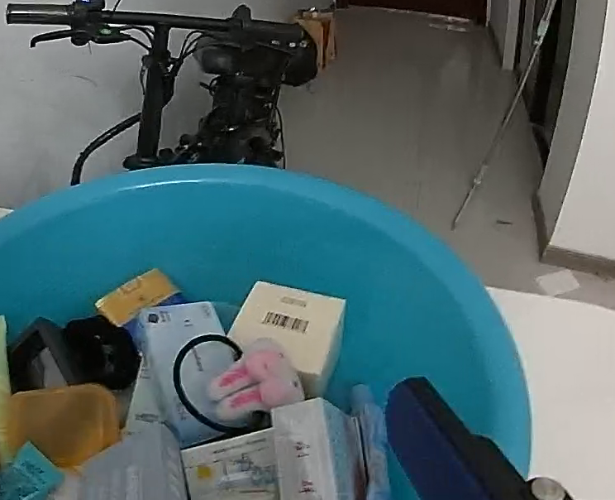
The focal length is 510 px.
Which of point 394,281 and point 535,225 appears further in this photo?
point 535,225

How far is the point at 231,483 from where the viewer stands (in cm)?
21.1

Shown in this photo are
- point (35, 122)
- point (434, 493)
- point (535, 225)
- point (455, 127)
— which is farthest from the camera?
point (455, 127)

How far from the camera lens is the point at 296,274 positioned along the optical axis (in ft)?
1.140

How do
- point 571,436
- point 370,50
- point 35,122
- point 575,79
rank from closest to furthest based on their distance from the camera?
point 571,436 < point 35,122 < point 575,79 < point 370,50

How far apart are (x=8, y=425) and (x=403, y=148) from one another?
6.733ft

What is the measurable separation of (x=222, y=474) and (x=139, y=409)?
66 millimetres

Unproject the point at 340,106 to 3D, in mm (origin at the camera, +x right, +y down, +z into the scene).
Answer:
(178, -687, 2414)

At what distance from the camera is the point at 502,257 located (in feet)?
5.253

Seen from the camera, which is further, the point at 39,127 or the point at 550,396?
the point at 39,127

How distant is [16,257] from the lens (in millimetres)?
300

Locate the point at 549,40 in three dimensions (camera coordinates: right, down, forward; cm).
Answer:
(121.1, -93.9, 208.1)

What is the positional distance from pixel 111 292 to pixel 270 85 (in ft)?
3.991

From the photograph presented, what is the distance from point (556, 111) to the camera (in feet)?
6.947

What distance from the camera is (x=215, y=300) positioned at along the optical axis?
1.207 feet

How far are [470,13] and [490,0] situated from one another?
212 mm

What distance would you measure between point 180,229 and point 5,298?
0.133m

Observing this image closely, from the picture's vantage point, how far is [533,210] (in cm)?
178.7

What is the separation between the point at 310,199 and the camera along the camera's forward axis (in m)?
0.336

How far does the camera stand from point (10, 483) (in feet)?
0.654

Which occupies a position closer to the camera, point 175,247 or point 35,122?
point 175,247

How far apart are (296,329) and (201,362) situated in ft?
0.213

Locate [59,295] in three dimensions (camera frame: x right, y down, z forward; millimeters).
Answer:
(-171, 33, 323)
